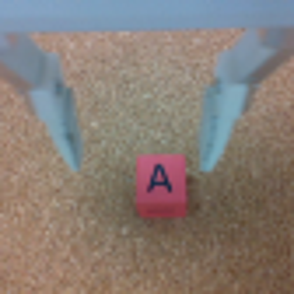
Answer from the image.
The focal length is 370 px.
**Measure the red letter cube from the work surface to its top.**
1.3 inches

